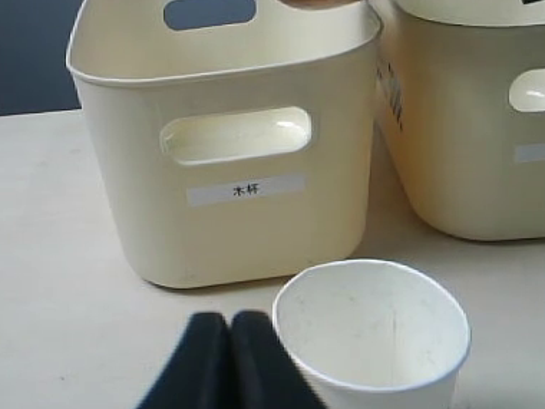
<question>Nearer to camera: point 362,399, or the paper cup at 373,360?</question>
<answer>point 362,399</answer>
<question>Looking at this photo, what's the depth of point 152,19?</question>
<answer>22.6 inches</answer>
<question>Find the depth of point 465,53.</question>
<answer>15.9 inches</answer>
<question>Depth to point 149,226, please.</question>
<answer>16.9 inches</answer>
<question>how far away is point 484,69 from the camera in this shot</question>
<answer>15.9 inches</answer>
